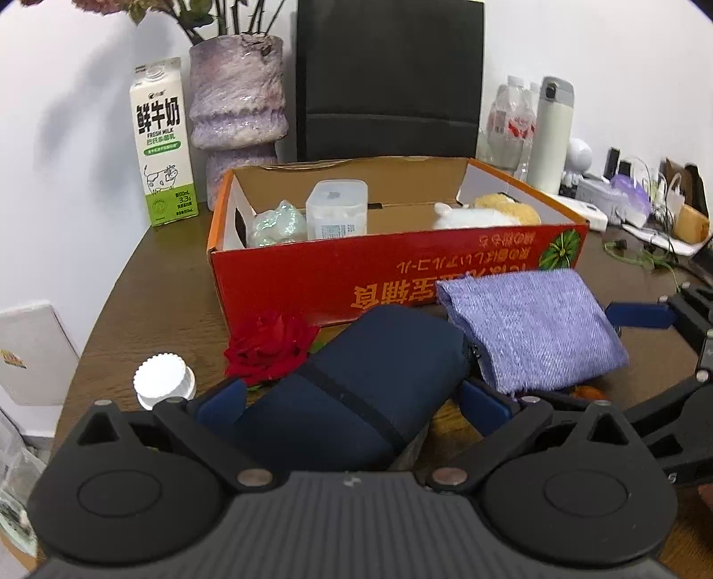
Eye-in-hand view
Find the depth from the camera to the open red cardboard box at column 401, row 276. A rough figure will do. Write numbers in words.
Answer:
Twenty-three centimetres.
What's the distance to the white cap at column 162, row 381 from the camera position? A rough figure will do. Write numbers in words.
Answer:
Seventeen centimetres.
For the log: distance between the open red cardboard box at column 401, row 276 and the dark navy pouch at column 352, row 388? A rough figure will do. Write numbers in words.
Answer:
Eleven centimetres.
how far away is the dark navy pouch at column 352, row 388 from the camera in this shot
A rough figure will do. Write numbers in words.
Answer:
Fourteen centimetres.
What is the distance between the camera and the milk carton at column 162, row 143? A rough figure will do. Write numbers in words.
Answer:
Thirty-five centimetres.
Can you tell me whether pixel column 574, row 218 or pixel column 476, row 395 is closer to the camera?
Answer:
Pixel column 476, row 395.
